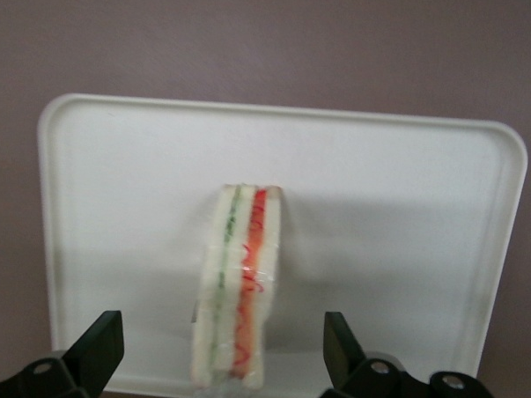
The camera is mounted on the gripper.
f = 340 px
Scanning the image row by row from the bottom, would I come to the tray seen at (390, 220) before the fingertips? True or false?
false
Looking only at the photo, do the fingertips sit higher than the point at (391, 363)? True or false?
true
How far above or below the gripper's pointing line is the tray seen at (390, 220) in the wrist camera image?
up 0.022 metres
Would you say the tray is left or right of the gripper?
right
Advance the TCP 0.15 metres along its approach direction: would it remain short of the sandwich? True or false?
false
